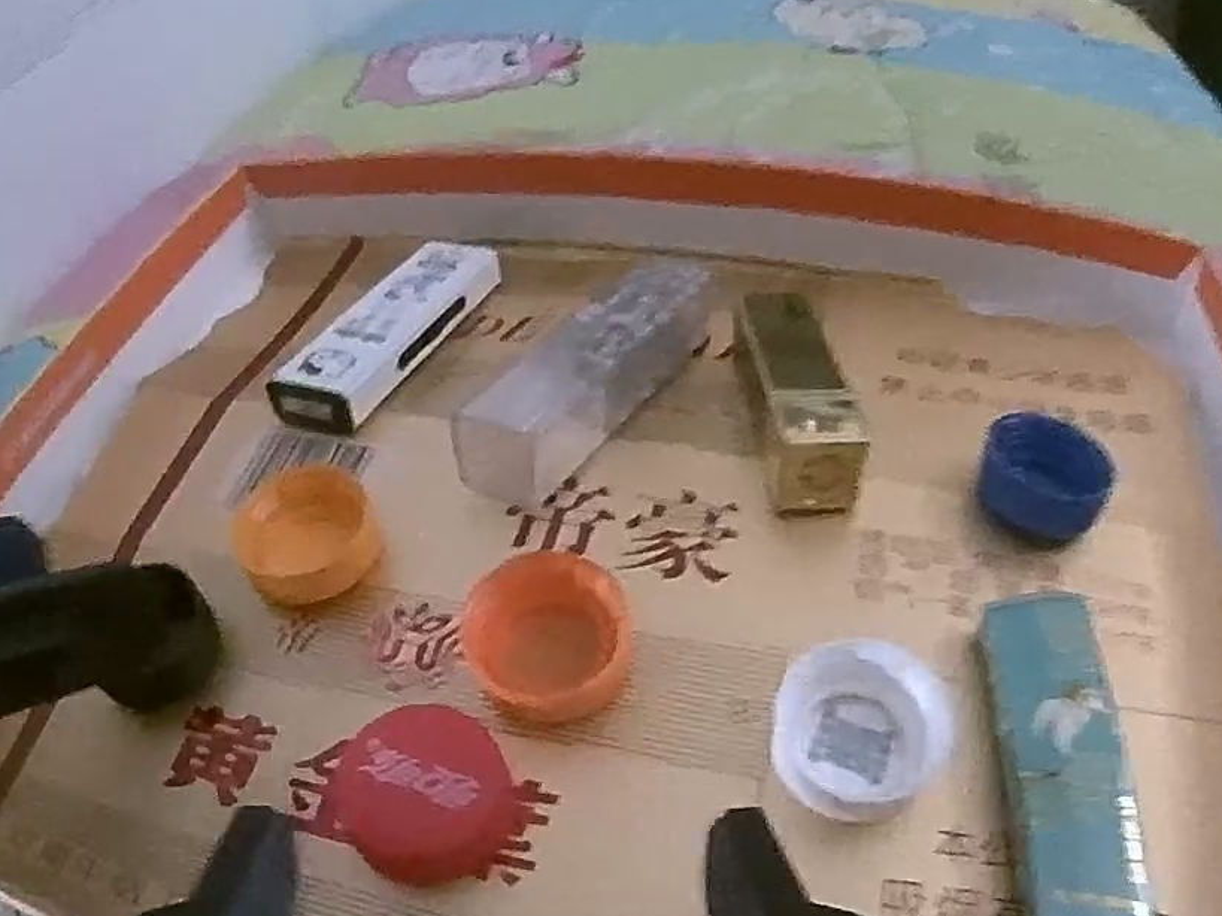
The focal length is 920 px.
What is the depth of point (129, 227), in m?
0.345
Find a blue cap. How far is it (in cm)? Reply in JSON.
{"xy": [1045, 476], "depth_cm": 17.0}
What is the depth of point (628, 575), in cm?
18.0
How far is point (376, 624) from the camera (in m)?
0.183
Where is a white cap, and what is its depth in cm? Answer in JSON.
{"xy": [864, 731], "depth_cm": 14.5}
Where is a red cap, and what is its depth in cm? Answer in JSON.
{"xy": [415, 792], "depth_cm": 14.8}
